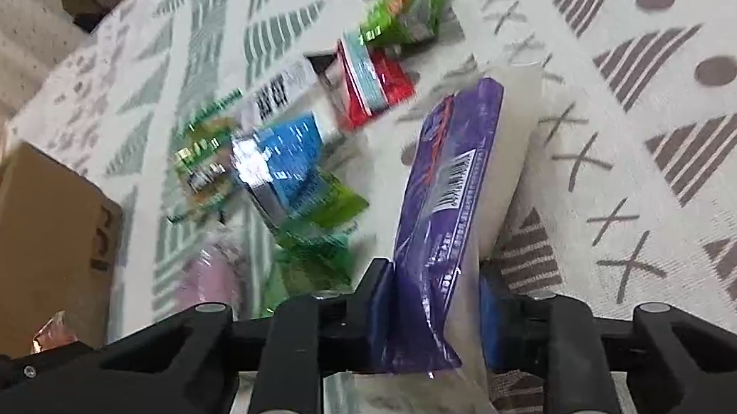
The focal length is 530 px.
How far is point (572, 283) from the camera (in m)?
0.163
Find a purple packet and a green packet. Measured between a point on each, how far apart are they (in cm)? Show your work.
Purple packet: at (454, 148), depth ≈ 14.9 cm
Green packet: at (406, 13), depth ≈ 24.8 cm
Offset in the image plane ≈ 6.6 cm
Depth offset = 24.8 - 14.9 = 9.9 cm
Straight-line distance = √(offset in the image plane² + depth offset²) = √(6.6² + 9.9²) = 11.9 cm
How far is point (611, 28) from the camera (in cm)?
20.8
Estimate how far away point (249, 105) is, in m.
0.268
